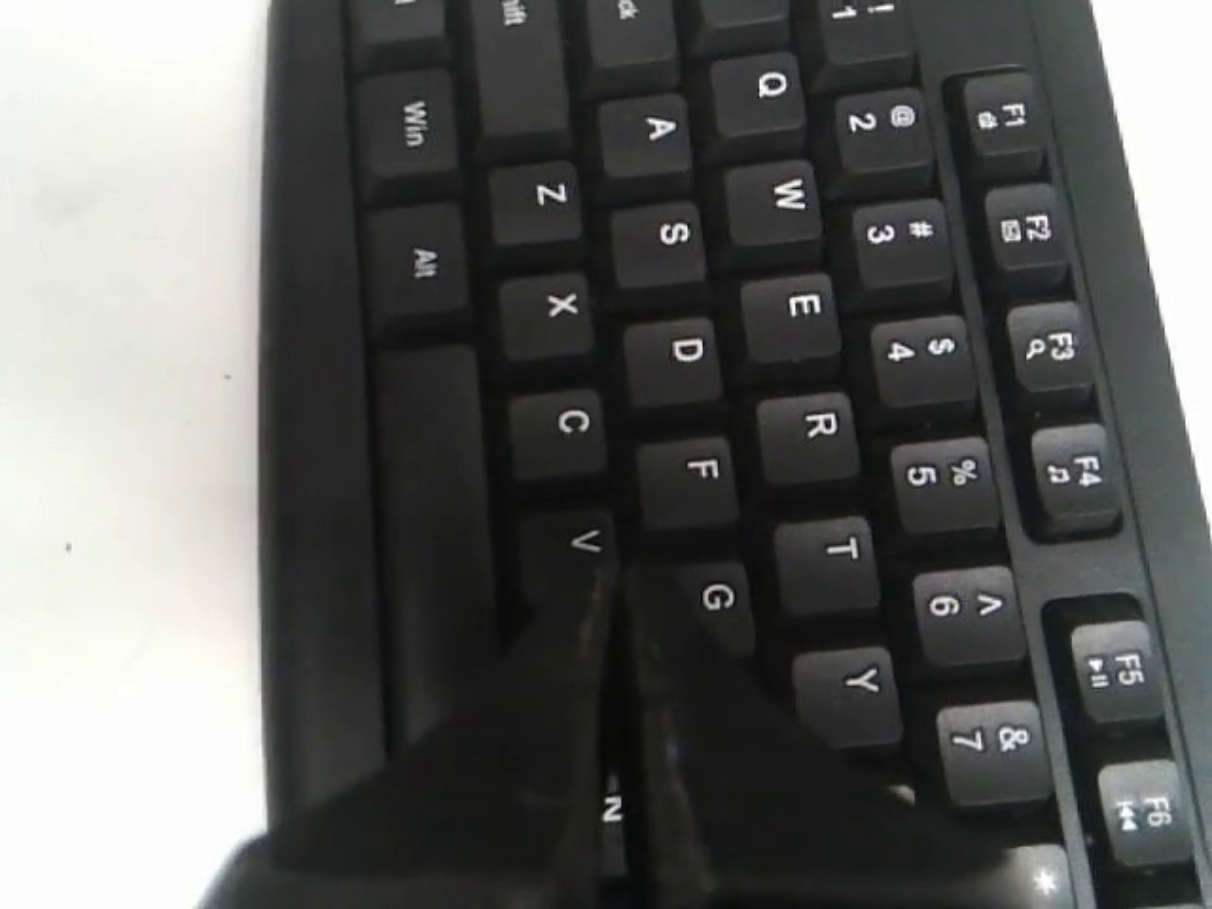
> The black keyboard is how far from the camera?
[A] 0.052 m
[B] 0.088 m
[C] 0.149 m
[C]
